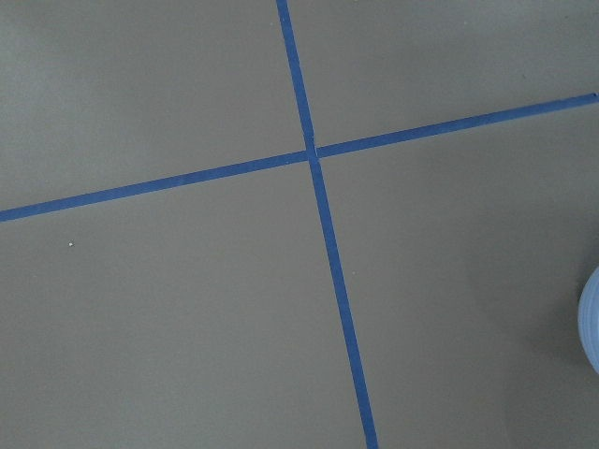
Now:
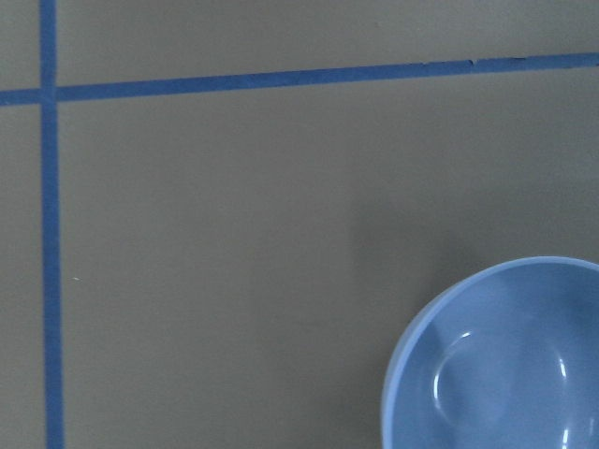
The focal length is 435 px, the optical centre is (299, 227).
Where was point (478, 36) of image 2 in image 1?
[598, 75]
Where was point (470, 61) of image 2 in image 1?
[593, 94]
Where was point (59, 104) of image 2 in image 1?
[320, 159]
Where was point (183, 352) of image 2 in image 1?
[429, 314]
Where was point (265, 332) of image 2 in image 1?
[480, 296]
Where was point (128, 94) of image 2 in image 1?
[365, 147]
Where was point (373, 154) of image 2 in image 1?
[536, 167]
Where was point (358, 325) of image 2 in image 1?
[543, 285]
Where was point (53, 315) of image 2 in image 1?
[341, 298]
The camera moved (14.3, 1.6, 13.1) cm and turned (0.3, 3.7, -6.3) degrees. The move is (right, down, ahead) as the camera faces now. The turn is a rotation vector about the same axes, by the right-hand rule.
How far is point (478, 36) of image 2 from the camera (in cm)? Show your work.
Match in image 1: (598, 75)
Lens distortion: small
With the camera's turn undone = (598, 75) rotated by (-0.3, -3.7, 6.3) degrees = (572, 115)
Disparity in x = 572 - 478 = 94 px
Pixels from centre = 572 - 299 = 273 px
Depth = (focal length * move right - pixels from centre * move ahead) / disparity = (435 * 14.3 - 273 * 13.1) / 94 = (6220.5 - 3576.3) / 94 = 2644.2 / 94 = 28.1 cm
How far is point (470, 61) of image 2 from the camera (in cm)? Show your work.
Match in image 1: (593, 94)
Lens distortion: small
With the camera's turn undone = (593, 94) rotated by (-0.3, -3.7, 6.3) degrees = (565, 132)
Disparity in x = 565 - 470 = 95 px
Pixels from centre = 565 - 299 = 266 px
Depth = (focal length * move right - pixels from centre * move ahead) / disparity = (435 * 14.3 - 266 * 13.1) / 95 = (6220.5 - 3484.6) / 95 = 2735.9 / 95 = 28.8 cm
